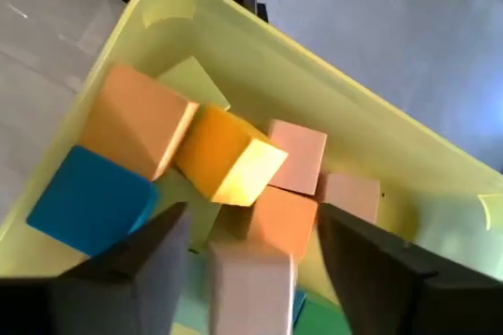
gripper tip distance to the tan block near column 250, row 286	27 millimeters.
